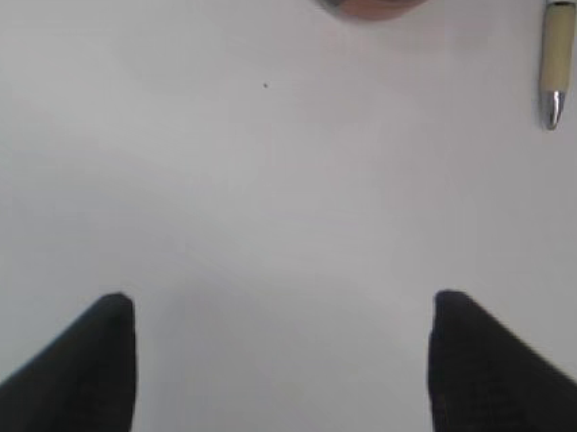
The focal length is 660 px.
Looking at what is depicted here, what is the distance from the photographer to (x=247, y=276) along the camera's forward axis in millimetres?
266

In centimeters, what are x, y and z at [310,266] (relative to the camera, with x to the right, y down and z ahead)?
(0.9, 2.0, 27.3)

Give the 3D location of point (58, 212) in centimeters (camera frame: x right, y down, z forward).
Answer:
(-8.6, -0.1, 24.8)

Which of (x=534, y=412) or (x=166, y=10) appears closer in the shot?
(x=534, y=412)

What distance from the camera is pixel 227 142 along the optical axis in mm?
261

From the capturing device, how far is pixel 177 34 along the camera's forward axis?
25.4 cm

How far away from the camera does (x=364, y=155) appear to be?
0.275 meters

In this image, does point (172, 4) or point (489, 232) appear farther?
point (489, 232)

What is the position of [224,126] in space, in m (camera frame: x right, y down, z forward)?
(-0.025, -0.036, 0.260)

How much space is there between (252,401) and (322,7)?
0.161 m

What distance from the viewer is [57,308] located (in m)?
0.250

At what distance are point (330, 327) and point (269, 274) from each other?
34 mm

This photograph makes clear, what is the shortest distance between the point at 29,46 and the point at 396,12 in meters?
0.140

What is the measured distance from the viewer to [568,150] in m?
0.299

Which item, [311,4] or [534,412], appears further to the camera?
[311,4]

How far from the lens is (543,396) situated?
8.7 centimetres

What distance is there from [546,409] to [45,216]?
8.06 inches

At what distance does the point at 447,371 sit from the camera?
0.365 feet

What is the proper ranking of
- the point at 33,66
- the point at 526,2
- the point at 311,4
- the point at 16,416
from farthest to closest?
the point at 526,2, the point at 311,4, the point at 33,66, the point at 16,416

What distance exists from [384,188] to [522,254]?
70 mm

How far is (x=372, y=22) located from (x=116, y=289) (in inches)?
5.87

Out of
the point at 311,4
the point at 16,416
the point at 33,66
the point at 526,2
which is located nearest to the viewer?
the point at 16,416

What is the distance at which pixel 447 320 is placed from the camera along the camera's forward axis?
0.110m
